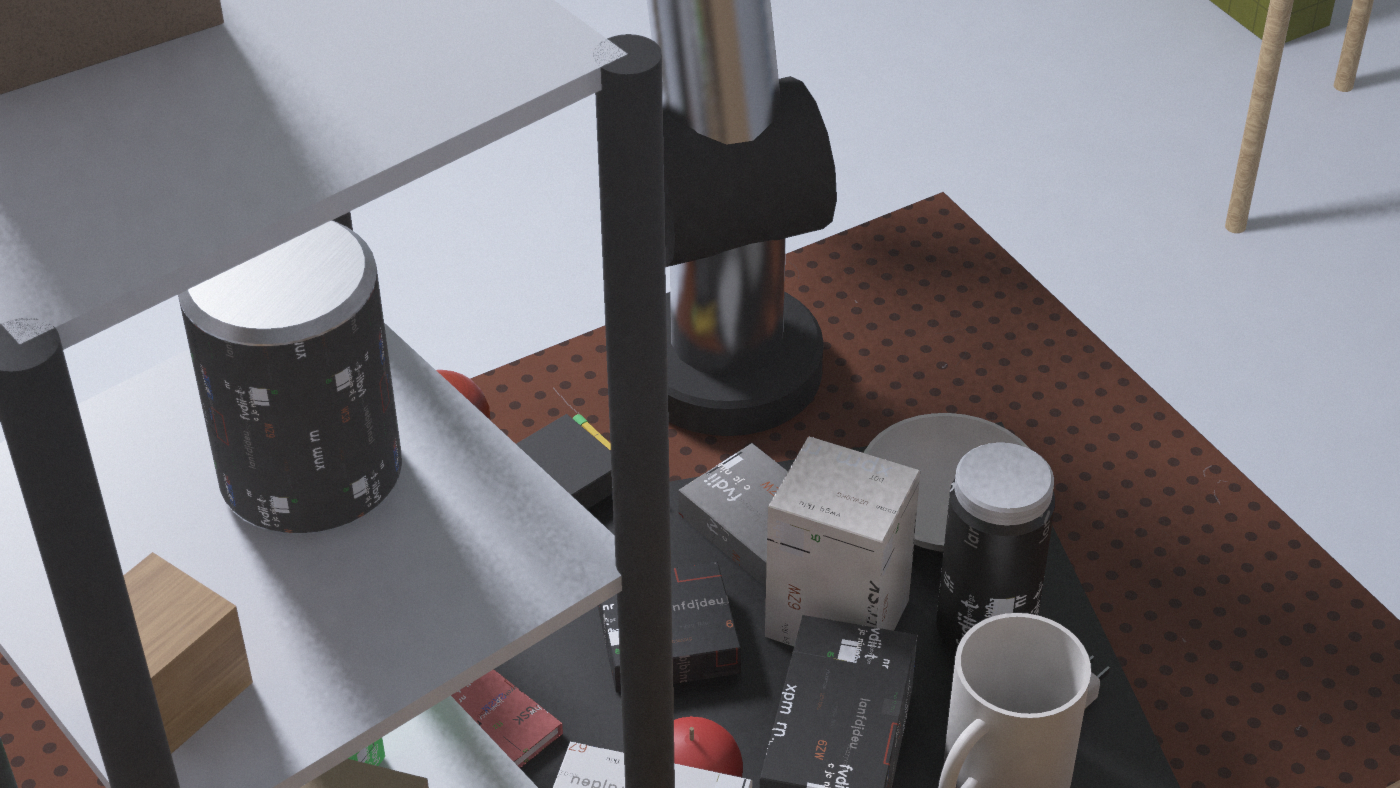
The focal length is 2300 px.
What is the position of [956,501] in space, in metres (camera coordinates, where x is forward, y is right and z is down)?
(1.417, 0.158, 0.066)

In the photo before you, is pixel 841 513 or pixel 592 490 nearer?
pixel 841 513

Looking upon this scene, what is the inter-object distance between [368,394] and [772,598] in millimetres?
641

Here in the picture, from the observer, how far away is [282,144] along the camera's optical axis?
69.7 cm

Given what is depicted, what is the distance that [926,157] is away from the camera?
3217mm

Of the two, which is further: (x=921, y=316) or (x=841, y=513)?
(x=921, y=316)

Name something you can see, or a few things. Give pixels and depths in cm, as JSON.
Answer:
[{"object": "box", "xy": [840, 540], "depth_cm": 141.4}]

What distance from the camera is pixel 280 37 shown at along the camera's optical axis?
737mm

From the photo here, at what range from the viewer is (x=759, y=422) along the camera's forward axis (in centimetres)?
163.4

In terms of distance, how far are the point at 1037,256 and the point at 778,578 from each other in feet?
5.502

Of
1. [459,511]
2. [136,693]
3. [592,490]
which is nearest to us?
[136,693]

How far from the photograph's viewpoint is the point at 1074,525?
5.185 ft

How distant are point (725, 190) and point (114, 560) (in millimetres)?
857

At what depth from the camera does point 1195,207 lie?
3.136 m

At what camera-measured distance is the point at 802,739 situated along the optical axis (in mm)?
1375

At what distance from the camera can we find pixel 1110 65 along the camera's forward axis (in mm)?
3372

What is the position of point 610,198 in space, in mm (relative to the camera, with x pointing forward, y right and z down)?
(760, -30, -65)

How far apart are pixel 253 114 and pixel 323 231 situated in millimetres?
166
